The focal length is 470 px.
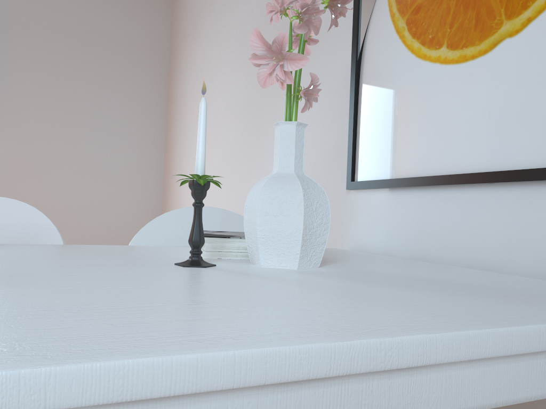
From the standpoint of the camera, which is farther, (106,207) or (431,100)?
(106,207)

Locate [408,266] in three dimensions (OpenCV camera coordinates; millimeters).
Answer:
(277, 125, 875)

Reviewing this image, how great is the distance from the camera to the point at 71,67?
312 cm

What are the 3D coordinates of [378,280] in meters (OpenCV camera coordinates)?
(0.17, 0.11, 0.66)

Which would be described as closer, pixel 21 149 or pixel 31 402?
pixel 31 402

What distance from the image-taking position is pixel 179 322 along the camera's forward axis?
0.36 meters

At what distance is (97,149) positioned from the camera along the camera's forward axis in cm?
318

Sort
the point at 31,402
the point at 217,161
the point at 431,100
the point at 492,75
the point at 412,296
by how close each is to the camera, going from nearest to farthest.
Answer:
the point at 31,402
the point at 412,296
the point at 492,75
the point at 431,100
the point at 217,161

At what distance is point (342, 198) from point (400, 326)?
97cm

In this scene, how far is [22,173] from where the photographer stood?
2.99 metres

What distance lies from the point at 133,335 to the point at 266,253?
44 centimetres

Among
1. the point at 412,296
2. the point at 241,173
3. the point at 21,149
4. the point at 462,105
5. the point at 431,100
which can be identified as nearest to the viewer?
the point at 412,296

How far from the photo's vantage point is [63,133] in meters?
3.09

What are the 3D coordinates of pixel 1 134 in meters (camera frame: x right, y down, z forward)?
(-1.61, -0.40, 2.95)

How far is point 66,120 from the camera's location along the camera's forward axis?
3.10 meters

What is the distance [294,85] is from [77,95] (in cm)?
269

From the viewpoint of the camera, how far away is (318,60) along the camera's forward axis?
4.90ft

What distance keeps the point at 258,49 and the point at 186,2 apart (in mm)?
2553

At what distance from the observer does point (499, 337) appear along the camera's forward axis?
39 centimetres

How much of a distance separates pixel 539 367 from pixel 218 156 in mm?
1967

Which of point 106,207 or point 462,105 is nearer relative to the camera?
point 462,105

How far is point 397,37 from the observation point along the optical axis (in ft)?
3.74

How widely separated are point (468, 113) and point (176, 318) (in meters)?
0.78
